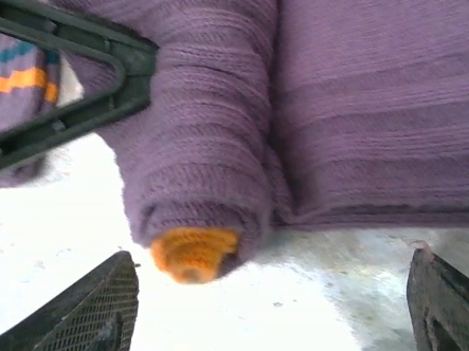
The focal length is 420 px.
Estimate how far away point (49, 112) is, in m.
0.105
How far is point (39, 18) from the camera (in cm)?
10.4
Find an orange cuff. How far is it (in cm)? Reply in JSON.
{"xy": [187, 253], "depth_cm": 9.8}
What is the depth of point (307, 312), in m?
0.114
